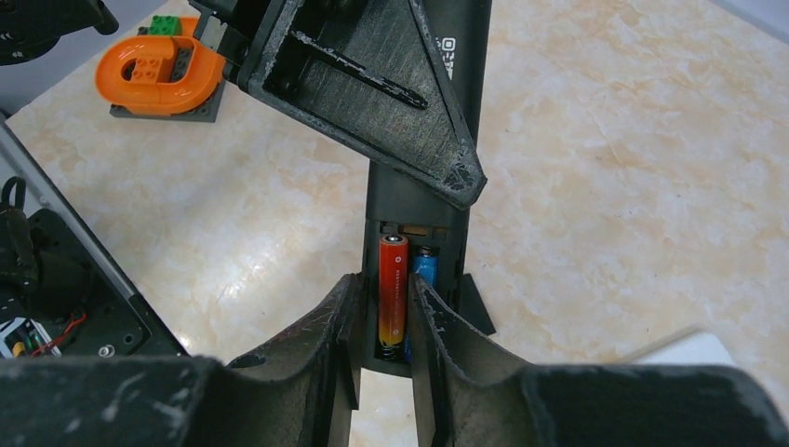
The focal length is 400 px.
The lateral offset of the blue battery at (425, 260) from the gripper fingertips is 1.5 centimeters right.
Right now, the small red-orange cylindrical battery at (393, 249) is 1.5 centimeters from the gripper tips.
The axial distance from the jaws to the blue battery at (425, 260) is 0.5 centimeters.
